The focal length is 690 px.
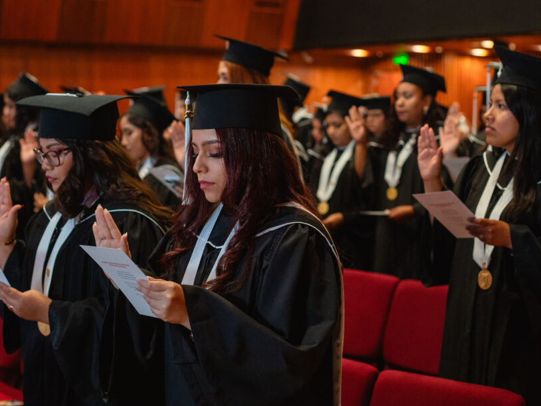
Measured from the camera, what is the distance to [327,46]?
1342cm

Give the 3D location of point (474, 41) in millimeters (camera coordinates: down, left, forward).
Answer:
(-2769, -3505, 11863)

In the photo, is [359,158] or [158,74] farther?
[158,74]

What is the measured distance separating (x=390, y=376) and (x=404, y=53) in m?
12.0

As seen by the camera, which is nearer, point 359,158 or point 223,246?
point 223,246

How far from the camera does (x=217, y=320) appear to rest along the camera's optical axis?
1.84 meters

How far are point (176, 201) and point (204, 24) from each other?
875 centimetres

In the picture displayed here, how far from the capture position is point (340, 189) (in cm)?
656

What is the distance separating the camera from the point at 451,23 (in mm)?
11314

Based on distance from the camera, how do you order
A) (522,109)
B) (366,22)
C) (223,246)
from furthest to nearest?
(366,22), (522,109), (223,246)

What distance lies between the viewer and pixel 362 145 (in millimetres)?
6234

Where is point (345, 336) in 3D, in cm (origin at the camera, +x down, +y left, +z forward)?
(67, -38, 347)

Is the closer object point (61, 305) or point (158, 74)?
point (61, 305)

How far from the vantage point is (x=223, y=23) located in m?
13.2

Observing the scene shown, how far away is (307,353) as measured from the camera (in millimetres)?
1800

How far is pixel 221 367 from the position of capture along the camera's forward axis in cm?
182

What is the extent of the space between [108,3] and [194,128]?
35.7ft

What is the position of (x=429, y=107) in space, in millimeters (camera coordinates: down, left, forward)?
(-849, -1414, 6124)

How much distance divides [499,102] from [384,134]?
3235mm

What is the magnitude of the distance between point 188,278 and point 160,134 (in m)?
3.17

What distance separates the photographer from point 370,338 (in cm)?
340

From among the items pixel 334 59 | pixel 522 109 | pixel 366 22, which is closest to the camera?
pixel 522 109

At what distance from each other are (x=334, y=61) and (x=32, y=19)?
6296 millimetres
